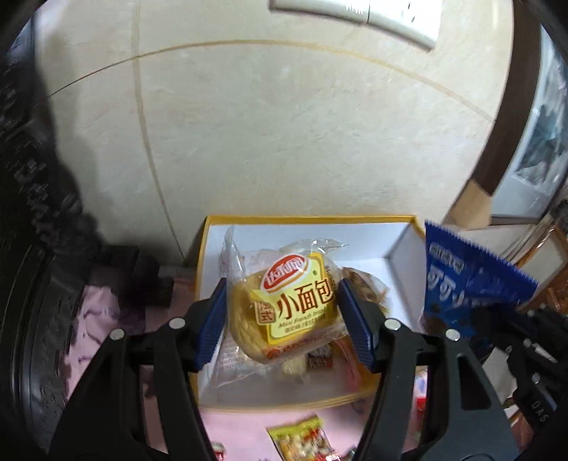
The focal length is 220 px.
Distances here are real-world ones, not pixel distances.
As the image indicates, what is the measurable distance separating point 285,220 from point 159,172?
172 millimetres

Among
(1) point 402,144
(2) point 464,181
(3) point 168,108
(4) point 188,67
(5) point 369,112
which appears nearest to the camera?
(4) point 188,67

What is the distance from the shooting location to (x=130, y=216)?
263 millimetres

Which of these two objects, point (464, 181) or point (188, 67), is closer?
point (188, 67)

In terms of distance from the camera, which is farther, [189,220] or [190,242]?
[190,242]

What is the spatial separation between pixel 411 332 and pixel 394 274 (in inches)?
13.67

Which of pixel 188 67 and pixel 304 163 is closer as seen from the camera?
pixel 188 67

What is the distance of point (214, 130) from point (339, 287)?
0.186 meters

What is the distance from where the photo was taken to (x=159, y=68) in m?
0.141

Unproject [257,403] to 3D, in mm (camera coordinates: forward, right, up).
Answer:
(207, -33, -227)

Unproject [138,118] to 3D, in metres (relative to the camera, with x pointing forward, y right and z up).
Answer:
(0.171, -0.152, 0.113)

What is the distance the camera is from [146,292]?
0.822 ft

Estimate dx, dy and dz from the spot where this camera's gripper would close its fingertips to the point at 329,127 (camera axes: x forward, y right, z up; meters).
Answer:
(0.078, 0.048, 0.137)

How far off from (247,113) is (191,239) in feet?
0.667

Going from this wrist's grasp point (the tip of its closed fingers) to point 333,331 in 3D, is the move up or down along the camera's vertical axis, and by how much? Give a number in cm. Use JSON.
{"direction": "down", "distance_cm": 2.1}

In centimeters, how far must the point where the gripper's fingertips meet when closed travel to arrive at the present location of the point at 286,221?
16.6

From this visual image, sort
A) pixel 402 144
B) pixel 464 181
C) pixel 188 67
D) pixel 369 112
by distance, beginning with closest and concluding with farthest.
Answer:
pixel 188 67 → pixel 369 112 → pixel 402 144 → pixel 464 181

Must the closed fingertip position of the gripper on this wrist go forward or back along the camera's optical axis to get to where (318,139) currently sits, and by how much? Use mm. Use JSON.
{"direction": "forward", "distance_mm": 87}

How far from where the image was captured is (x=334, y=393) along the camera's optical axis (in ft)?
0.724

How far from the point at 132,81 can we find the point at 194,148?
10.6cm

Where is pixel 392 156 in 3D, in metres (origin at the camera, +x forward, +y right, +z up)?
(0.237, 0.135, 0.086)

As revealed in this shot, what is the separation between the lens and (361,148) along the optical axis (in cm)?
22.8

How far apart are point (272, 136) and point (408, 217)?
9.69 inches

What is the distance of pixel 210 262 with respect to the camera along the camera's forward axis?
265 millimetres

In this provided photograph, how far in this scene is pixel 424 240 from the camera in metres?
0.287

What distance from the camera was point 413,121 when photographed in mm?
202

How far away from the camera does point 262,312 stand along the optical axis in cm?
9.6
